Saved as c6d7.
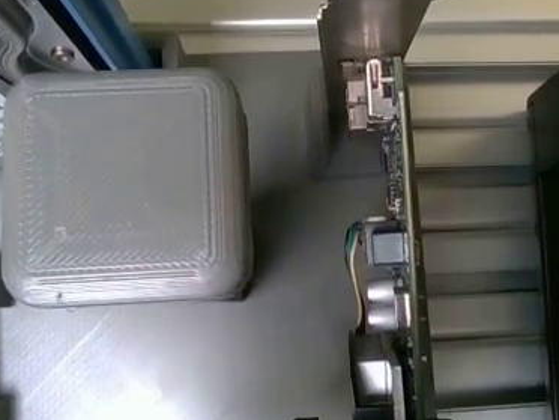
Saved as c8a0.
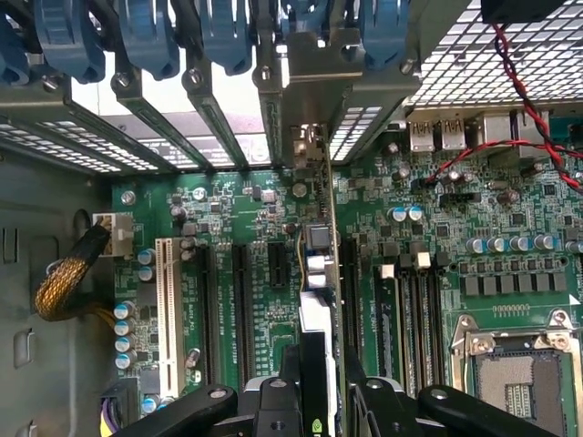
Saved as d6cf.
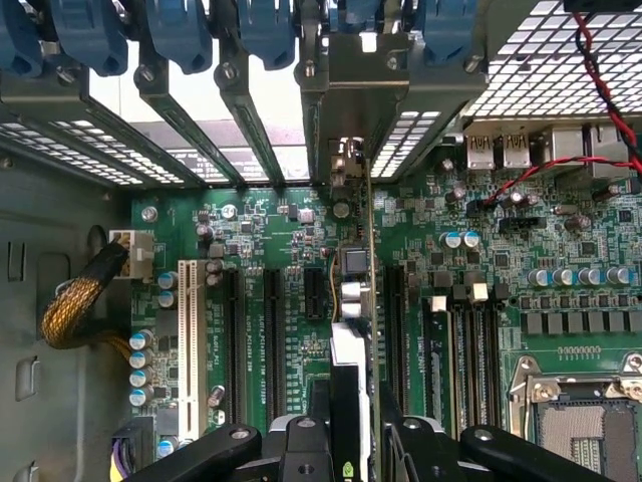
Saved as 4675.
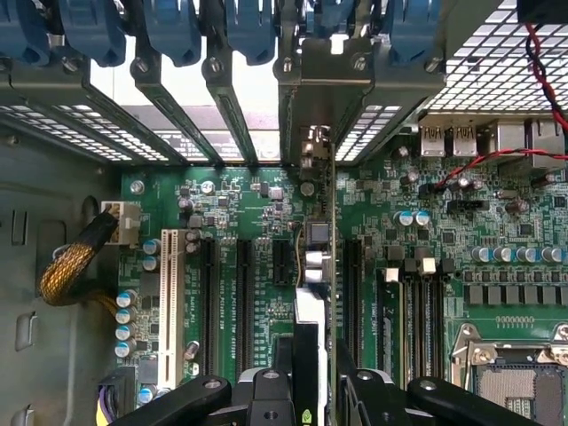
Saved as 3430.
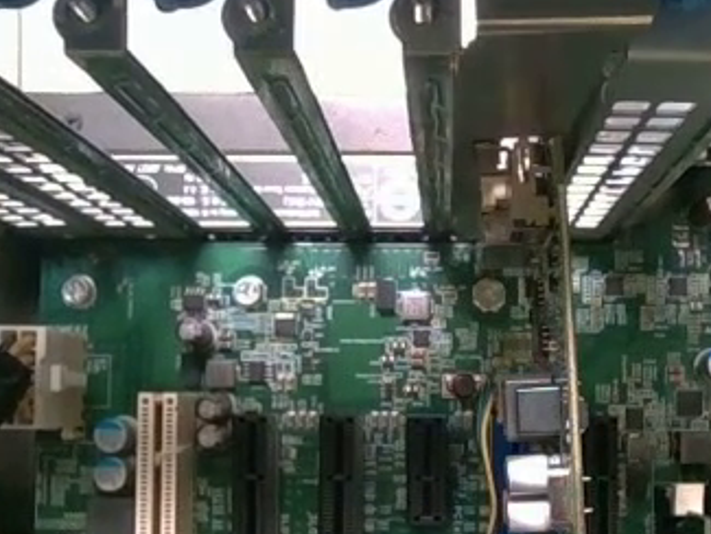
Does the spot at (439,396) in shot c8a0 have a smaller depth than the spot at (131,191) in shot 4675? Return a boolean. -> true
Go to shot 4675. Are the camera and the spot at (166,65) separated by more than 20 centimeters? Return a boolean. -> false
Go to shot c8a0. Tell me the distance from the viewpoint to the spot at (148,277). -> 20.2 centimeters
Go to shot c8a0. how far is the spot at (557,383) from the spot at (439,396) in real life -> 17.1 centimeters
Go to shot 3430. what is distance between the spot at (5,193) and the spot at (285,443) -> 8.2 centimeters
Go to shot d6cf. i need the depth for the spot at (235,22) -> 9.5 centimeters
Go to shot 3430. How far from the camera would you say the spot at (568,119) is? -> 13.2 centimeters
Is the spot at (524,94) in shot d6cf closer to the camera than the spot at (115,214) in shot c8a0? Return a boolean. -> true
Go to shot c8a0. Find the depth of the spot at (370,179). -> 21.3 centimeters
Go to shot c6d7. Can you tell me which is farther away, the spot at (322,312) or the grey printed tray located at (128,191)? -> the spot at (322,312)
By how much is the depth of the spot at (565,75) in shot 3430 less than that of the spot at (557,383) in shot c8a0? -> 9.0 centimeters
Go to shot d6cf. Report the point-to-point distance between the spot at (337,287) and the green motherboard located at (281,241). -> 3.8 centimeters
